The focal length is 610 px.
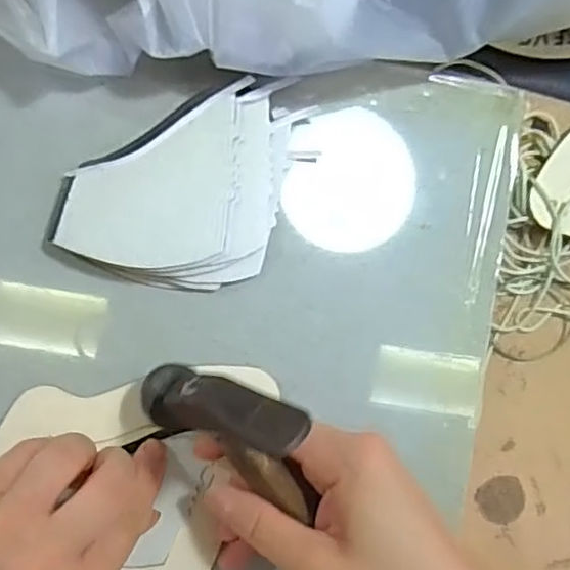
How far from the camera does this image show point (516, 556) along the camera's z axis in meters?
0.340

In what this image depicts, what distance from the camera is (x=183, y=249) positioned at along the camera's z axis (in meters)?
0.276

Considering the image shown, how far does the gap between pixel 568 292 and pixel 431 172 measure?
0.348 ft

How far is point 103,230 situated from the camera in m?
0.267

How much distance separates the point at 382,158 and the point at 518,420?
0.159m

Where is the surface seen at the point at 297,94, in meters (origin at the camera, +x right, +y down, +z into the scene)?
(0.001, -0.086, 0.311)

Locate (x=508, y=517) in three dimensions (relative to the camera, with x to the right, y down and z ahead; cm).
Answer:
(11.8, 13.0, 34.3)

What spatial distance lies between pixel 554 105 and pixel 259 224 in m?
0.183

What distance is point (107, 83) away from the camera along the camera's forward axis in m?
0.292

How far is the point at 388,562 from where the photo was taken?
227 mm

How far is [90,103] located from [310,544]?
21.9cm

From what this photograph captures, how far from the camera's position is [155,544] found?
26.5cm

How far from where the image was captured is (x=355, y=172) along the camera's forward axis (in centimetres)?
31.9

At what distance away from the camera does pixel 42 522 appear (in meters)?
0.208

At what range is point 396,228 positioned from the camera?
0.320m

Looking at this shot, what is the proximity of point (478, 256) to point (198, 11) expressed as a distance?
0.570ft

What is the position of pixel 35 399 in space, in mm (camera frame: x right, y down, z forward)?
(-116, 53, 262)

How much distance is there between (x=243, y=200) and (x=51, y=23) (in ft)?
0.347

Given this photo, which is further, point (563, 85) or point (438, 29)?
point (563, 85)
